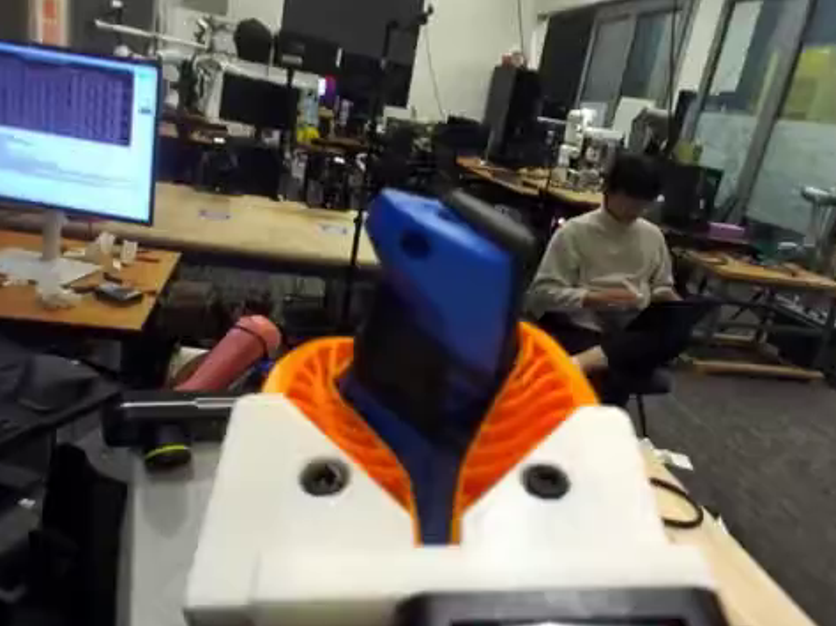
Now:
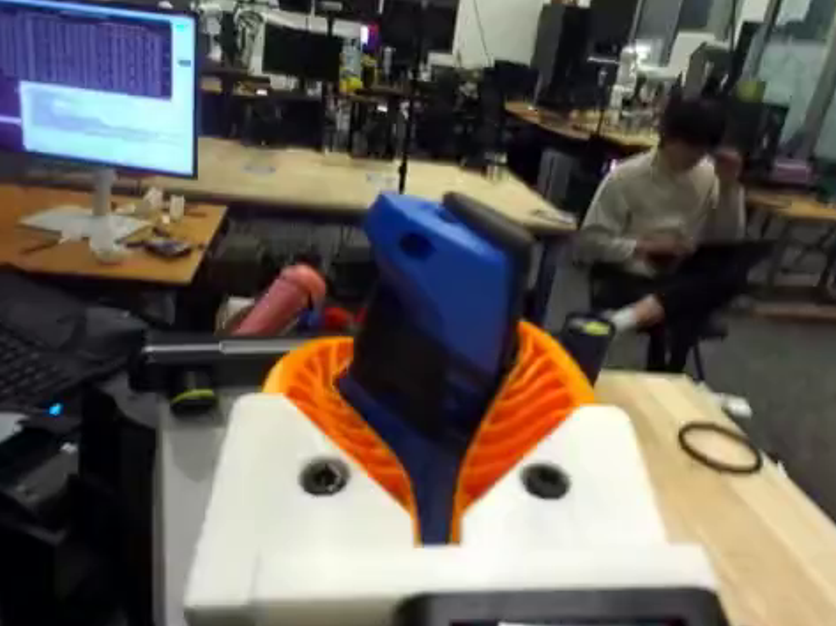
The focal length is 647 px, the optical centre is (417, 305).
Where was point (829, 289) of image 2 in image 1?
[763, 346]
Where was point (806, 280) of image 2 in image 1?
[742, 337]
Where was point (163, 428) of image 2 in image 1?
[135, 483]
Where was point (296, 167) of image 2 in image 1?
[251, 214]
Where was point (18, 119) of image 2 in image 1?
out of view
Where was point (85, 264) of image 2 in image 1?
[31, 308]
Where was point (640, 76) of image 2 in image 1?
[586, 137]
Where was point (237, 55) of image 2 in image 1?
[194, 102]
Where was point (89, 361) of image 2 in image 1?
[34, 411]
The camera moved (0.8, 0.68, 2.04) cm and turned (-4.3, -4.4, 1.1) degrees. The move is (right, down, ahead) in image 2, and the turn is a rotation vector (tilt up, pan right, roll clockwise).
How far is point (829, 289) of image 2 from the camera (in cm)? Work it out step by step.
Same point in image 1: (763, 346)
Lens distortion: small
Corrected for the turn = (763, 346) rotated by (4.3, 4.4, -1.1) degrees = (829, 291)
Shift in y = 291 - 289 = 2 px, too small to triangulate
Depth ~ 407.8 cm
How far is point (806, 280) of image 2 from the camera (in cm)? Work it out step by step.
Same point in image 1: (742, 337)
Lens distortion: small
Corrected for the turn = (742, 337) rotated by (4.3, 4.4, -1.1) degrees = (807, 282)
Shift in y = 282 - 280 = 2 px, too small to triangulate
Depth ~ 418.6 cm
